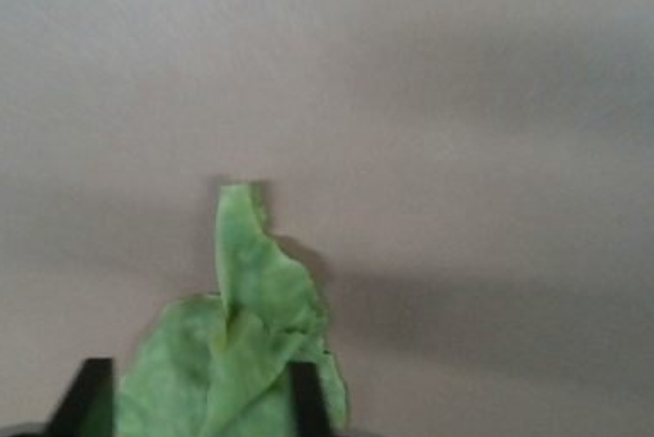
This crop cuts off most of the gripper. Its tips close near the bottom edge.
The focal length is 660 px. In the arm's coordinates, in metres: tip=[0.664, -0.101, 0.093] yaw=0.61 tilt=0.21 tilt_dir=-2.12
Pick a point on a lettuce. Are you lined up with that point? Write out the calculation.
Lettuce: pixel (226, 398)
Where the gripper would land: (253, 299)
Offset right in the image: about -0.012 m
Offset up in the image: about -0.043 m
Image right, in the arm's axes = (cos(yaw), sin(yaw)) = (cos(0.61), sin(0.61)) = (0.820, 0.573)
Image up, in the arm's axes = (-sin(yaw), cos(yaw)) = (-0.573, 0.820)
Move = offset right * image right + offset up * image up = -0.012 * (0.820, 0.573) + (-0.043) * (-0.573, 0.820) = (0.015, -0.042) m
Target = tip + move = (0.664, -0.101) + (0.015, -0.042) = (0.679, -0.143) m
Distance to move = sqrt(0.015^2 + (-0.042)^2) = 0.045 m
Lined up (within 0.02 m)? 0.045 >= 0.02, so no
